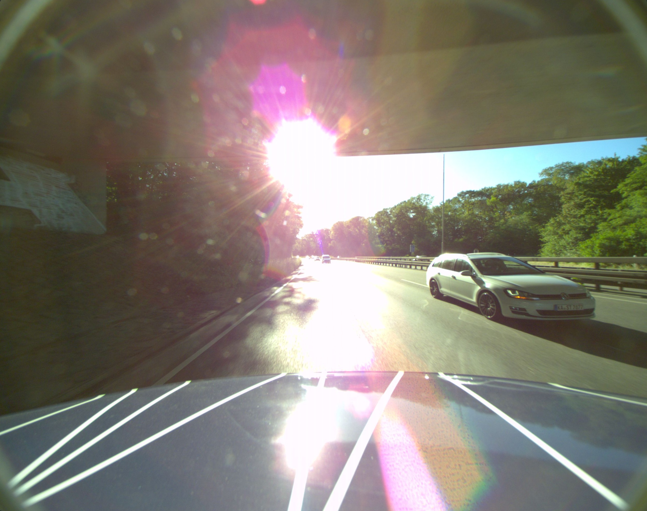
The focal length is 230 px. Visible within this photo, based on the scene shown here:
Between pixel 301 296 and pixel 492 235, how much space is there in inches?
2976

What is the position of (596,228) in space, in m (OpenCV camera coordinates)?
(36.73, -4.00, 30.65)

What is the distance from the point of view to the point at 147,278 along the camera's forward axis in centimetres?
932

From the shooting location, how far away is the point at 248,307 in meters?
7.71

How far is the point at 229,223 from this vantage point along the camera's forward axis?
57.8 feet

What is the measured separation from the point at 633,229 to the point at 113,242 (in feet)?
127

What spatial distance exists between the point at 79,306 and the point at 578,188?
5700 cm

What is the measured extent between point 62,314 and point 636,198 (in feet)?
146

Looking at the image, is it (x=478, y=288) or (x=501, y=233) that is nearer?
(x=478, y=288)

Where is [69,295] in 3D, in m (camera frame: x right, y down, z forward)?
(-7.02, 1.03, 6.24)

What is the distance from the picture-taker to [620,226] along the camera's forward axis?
25.8 m

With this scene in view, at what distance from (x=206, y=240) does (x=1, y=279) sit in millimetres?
11215

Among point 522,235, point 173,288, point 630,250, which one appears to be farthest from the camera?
point 522,235

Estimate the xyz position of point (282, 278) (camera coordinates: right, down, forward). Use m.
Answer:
(-3.21, 1.53, 17.41)

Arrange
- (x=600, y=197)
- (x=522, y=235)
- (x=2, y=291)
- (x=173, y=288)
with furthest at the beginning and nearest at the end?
(x=522, y=235), (x=600, y=197), (x=173, y=288), (x=2, y=291)

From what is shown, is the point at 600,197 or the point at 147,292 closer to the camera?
the point at 147,292

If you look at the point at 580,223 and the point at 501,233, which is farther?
the point at 501,233

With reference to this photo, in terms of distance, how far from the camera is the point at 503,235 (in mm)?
66040

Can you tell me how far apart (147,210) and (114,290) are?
8.33 meters

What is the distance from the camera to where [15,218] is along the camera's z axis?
7.83 metres

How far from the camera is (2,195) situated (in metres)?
7.51

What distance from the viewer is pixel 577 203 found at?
34.8 m

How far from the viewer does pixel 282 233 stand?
4134cm
